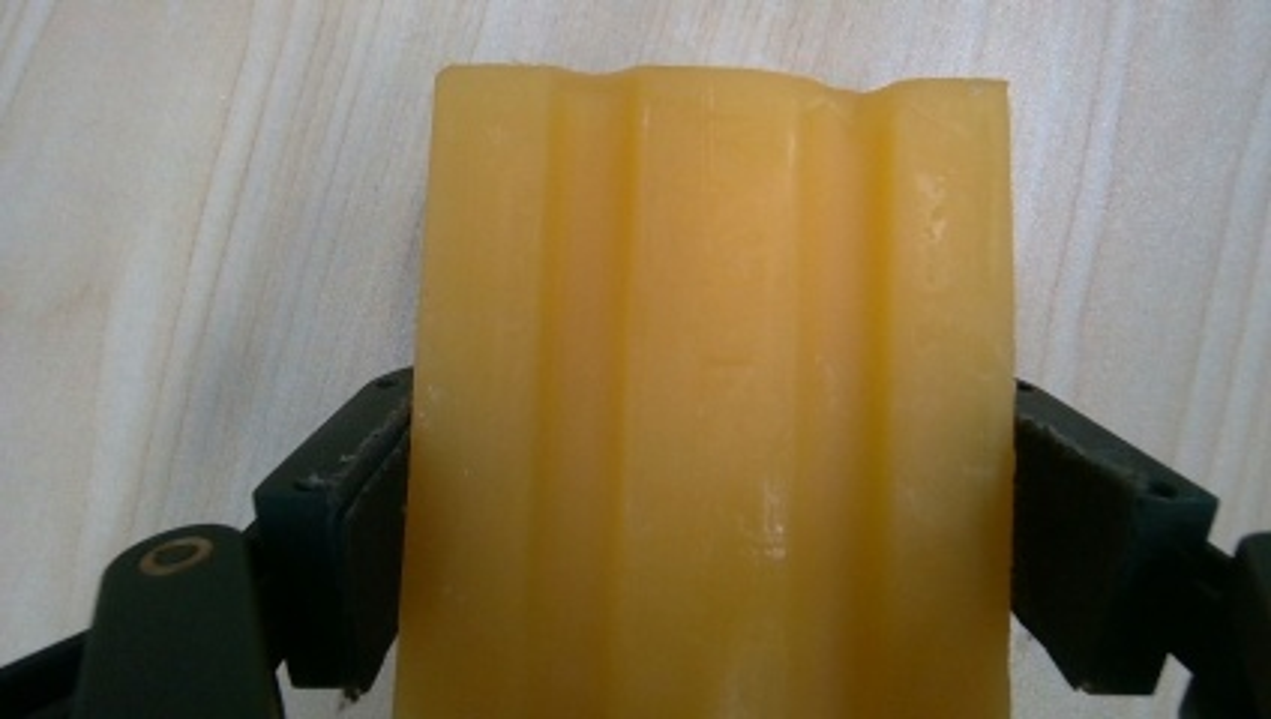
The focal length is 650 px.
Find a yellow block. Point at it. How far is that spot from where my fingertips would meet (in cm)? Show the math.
Where the fingertips would meet: at (691, 403), depth ≈ 11.4 cm
Yellow block: at (705, 405), depth ≈ 6.6 cm
Forward = object depth - fingertip depth = 6.6 - 11.4 = -4.8 cm
Right of the fingertips ≈ -0.2 cm
Down from the fingertips ≈ -0.3 cm
Total distance = √(forward² + right² + down²) = √((-4.8)² + (-0.2)² + (-0.3)²) = 4.8 cm
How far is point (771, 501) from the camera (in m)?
0.066
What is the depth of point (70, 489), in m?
0.108
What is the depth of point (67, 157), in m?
0.111
